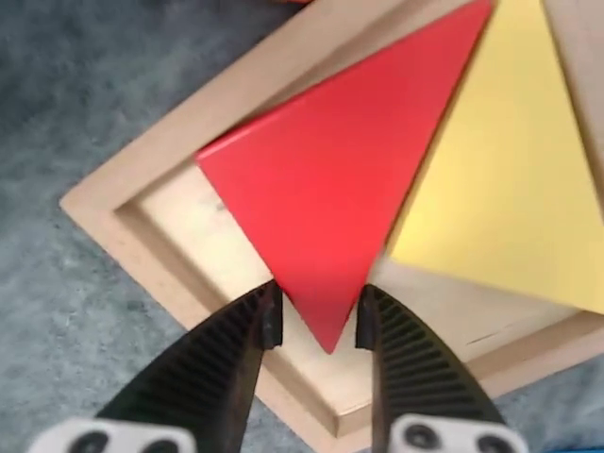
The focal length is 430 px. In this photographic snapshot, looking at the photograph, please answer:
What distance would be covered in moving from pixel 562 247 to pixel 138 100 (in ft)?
0.370

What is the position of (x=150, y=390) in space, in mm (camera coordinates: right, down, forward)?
(-29, 33, 84)

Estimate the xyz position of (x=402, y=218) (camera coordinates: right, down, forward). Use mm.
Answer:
(28, -1, 112)

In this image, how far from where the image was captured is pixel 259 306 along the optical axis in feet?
0.369

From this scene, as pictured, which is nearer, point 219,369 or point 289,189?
point 219,369

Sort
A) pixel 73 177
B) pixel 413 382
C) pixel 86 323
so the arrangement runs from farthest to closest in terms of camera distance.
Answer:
pixel 86 323, pixel 73 177, pixel 413 382

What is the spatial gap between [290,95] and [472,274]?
0.219 ft

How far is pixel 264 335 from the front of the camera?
0.113 meters

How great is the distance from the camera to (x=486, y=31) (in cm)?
9.2

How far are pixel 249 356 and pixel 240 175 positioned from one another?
0.145ft

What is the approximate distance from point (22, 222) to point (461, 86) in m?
0.117

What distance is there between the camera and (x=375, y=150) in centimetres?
10.6

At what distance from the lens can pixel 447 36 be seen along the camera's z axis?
0.094 m

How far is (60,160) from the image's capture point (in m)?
0.108

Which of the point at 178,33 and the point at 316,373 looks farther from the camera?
the point at 316,373

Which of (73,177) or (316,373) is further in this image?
(316,373)

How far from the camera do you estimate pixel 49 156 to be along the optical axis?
107 mm

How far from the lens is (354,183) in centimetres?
11.1

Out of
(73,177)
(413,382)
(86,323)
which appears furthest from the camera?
(86,323)

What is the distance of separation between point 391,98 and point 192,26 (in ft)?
0.154

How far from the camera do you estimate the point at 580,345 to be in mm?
132

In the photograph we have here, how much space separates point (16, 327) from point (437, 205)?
130 millimetres

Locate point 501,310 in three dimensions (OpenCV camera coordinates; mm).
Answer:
(61, 26, 128)
